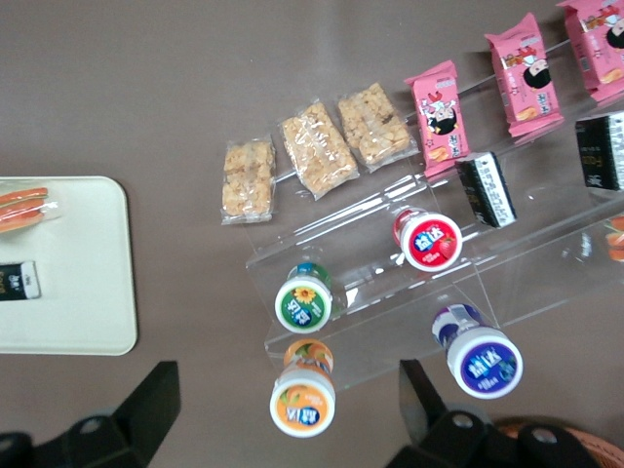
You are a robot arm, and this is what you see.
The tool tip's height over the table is 37.7cm.
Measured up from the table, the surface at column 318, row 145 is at 3.5cm.
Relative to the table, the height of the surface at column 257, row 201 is 5.1cm.
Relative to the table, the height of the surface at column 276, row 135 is 0.0cm.
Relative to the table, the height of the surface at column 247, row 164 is 2.9cm.
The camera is 52.1cm above the table.
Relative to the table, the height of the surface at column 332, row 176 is 5.1cm.
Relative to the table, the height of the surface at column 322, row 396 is 23.0cm.
